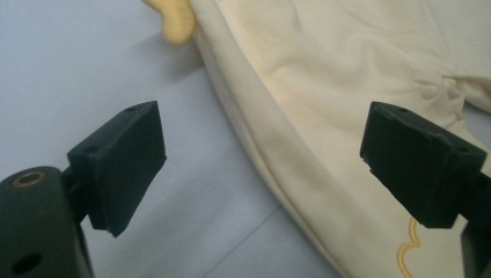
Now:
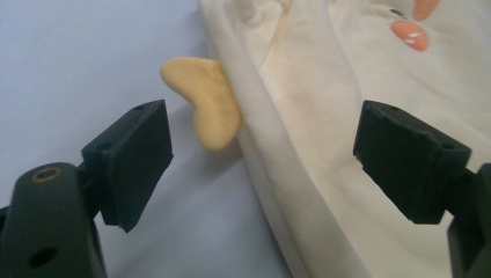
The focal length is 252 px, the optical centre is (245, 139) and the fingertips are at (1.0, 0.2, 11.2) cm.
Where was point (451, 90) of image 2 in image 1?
[381, 23]
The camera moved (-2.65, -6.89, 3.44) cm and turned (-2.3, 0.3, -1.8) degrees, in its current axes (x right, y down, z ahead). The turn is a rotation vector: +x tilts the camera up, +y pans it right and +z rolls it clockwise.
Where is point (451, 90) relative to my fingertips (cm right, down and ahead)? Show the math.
Match in image 1: (381, 23)
Lens distortion: small
Corrected for the turn = (381, 23) rotated by (2.3, -0.3, 1.8) degrees = (386, 15)
Shift in y = 15 - 90 = -75 px
Pixels from centre = 15 - 139 = -124 px
Depth = (focal length × move down - pixels from centre × move ahead) / shift = (252 × (-6.89) - (-124) × 3.44) / (-75) = (-1736.28 - (-426.56)) / (-75) = -1309.72 / (-75) = 17.5 cm
Right of the camera = (x - centre x) × depth / focal length = (451 - 245) × 17.5 / 252 = 14.3 cm
Down from the camera = (y - centre y) × depth / focal length = (90 - 139) × 17.5 / 252 = -3.4 cm
Offset = (right, down, depth) - fingertips = (14.3, -3.4, 17.5) - (1.0, 0.2, 11.2) = (13.3, -3.6, 6.3) cm
Between the fingers? no
